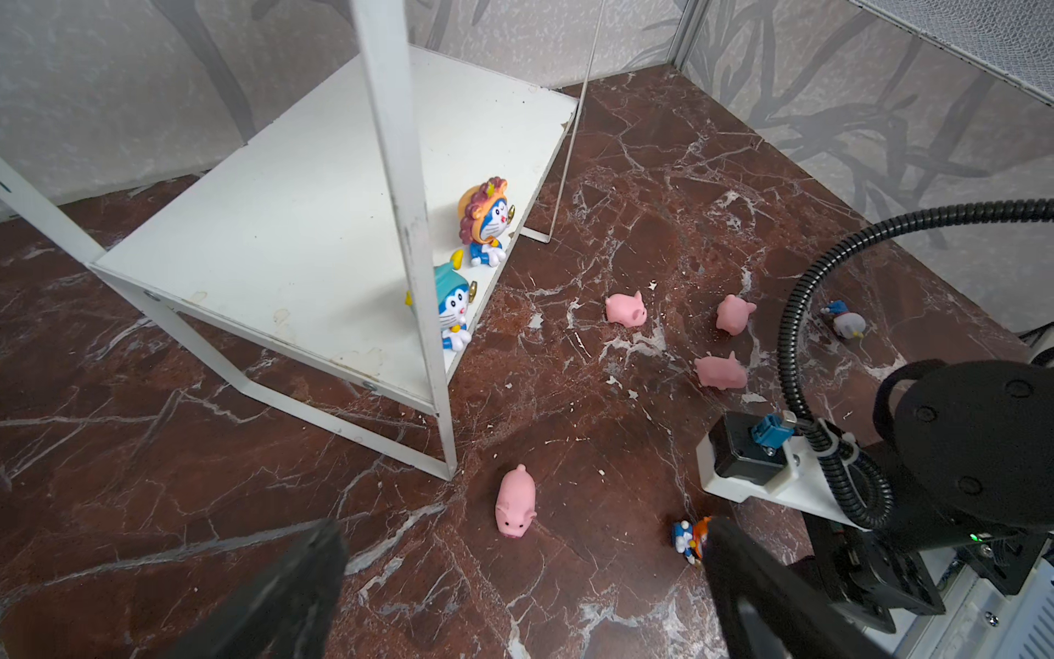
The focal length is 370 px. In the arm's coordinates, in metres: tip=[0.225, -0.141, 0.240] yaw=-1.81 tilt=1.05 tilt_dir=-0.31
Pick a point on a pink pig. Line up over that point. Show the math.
Pink pig: at (514, 511)
Where the gripper would land: (487, 575)
Offset right in the picture ≈ 0.017 m
Offset up in the picture ≈ 0.038 m
Picture right, in the arm's axes = (cos(yaw), sin(yaw)) = (cos(-1.81), sin(-1.81)) = (-0.237, -0.972)
Picture up, in the arm's axes = (-sin(yaw), cos(yaw)) = (0.972, -0.237)
Move = offset right × picture right + offset up × picture up = 0.017 × (-0.237, -0.972) + 0.038 × (0.972, -0.237) = (0.033, -0.026) m
Target = tip + move = (0.225, -0.141) + (0.033, -0.026) = (0.258, -0.167) m
Distance to move = √(0.033² + (-0.026)²) = 0.042 m
Lined up before the move (within 0.02 m)? 0.042 ≥ 0.02, so no
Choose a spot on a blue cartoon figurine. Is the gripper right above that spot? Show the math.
Blue cartoon figurine: at (485, 211)
Where the gripper would land: (487, 575)
Offset right in the picture ≈ -0.015 m
Offset up in the picture ≈ 0.147 m
Picture right, in the arm's axes = (cos(yaw), sin(yaw)) = (cos(-1.81), sin(-1.81)) = (-0.237, -0.972)
Picture up, in the arm's axes = (-sin(yaw), cos(yaw)) = (0.972, -0.237)
Move = offset right × picture right + offset up × picture up = -0.015 × (-0.237, -0.972) + 0.147 × (0.972, -0.237) = (0.146, -0.020) m
Target = tip + move = (0.225, -0.141) + (0.146, -0.020) = (0.371, -0.161) m
Distance to move = √(0.146² + (-0.020)²) = 0.147 m
Lined up (within 0.02 m)? 0.147 ≥ 0.02, so no
